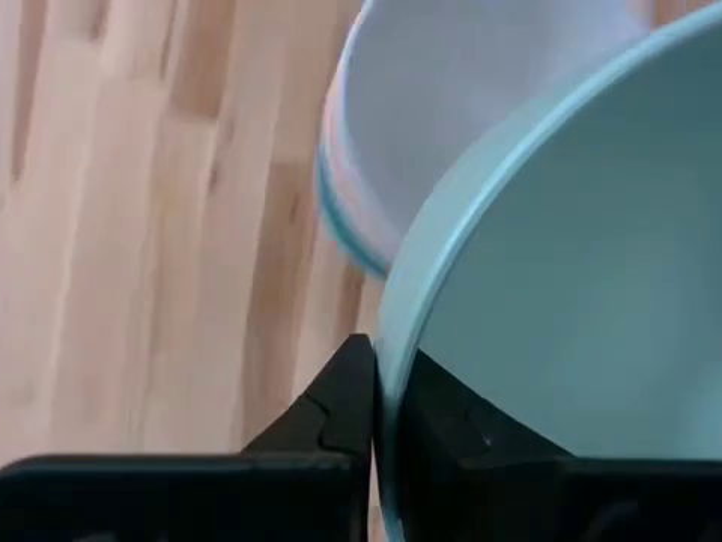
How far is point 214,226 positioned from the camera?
1.241ft

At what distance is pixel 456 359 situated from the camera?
118mm

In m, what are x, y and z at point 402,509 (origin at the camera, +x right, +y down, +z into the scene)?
(0.007, 0.040, 0.082)

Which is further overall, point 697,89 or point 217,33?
point 217,33

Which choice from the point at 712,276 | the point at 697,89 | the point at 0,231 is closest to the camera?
the point at 697,89

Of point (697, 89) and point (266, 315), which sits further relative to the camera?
point (266, 315)

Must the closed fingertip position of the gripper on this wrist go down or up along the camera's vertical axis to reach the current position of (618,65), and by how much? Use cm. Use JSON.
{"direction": "up", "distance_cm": 5.4}

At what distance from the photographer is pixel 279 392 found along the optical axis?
0.389 m

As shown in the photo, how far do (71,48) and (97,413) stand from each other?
27.8cm

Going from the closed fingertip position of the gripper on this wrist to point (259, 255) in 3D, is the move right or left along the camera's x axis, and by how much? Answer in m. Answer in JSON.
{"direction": "left", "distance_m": 0.086}

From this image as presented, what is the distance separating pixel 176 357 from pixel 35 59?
0.248 metres

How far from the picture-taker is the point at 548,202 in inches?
4.51

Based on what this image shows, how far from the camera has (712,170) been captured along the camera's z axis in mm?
125

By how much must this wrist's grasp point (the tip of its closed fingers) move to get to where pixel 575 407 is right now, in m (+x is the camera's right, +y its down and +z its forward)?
(0.054, 0.018, 0.027)

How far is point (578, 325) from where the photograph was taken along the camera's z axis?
131mm

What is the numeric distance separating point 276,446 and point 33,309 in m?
0.376

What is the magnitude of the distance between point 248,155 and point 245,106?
39 millimetres

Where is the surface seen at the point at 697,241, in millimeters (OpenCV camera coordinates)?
(90, -8, 133)

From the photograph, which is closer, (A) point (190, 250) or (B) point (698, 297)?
(B) point (698, 297)

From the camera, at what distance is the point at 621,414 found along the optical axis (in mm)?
142

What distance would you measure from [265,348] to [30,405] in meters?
0.181

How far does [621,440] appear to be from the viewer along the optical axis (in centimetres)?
14.3

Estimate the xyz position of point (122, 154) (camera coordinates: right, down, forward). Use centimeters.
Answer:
(-18.3, -8.9, 36.5)

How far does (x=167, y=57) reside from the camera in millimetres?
371

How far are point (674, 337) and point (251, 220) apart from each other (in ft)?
1.001

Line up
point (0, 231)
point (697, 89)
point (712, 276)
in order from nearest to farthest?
point (697, 89), point (712, 276), point (0, 231)

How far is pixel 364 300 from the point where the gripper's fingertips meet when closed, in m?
0.292
